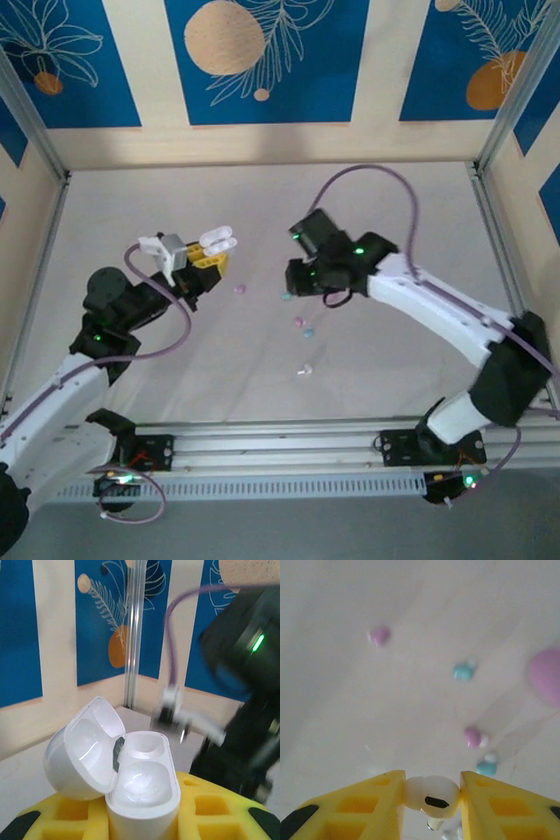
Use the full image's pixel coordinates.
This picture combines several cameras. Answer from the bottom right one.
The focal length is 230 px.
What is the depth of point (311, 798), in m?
0.308
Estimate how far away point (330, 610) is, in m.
0.297
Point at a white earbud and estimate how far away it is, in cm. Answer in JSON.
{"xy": [431, 794], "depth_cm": 8.0}
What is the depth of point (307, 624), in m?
0.306
